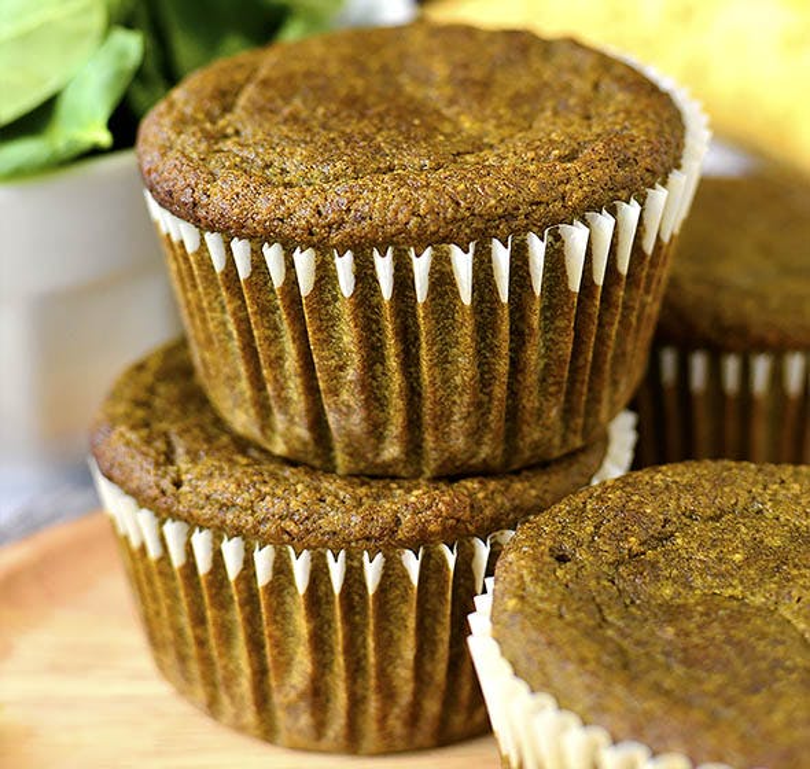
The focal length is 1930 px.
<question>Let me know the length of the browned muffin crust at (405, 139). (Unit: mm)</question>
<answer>67mm</answer>
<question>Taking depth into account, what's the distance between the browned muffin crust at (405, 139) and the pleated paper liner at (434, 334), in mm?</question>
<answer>24mm</answer>
